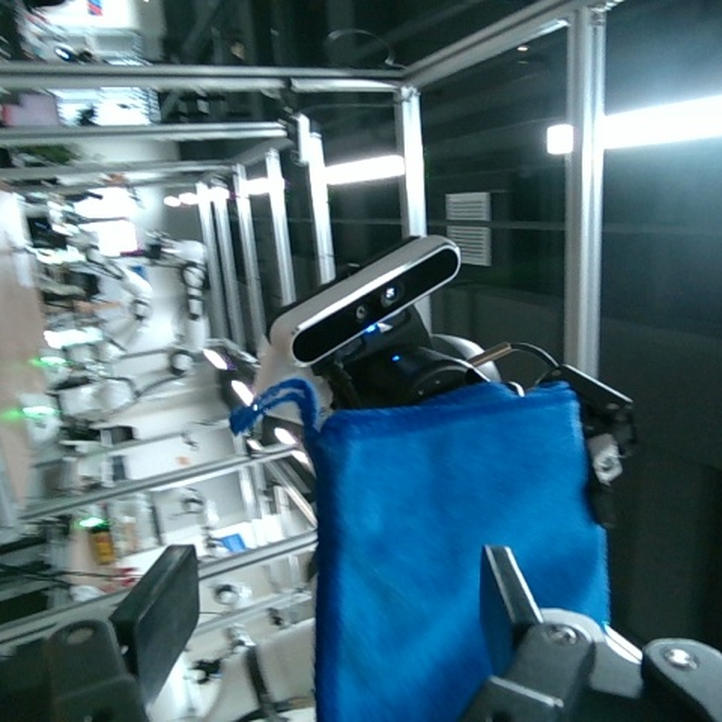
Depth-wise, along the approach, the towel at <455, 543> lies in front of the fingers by 79 millimetres.
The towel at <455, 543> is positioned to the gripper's right.
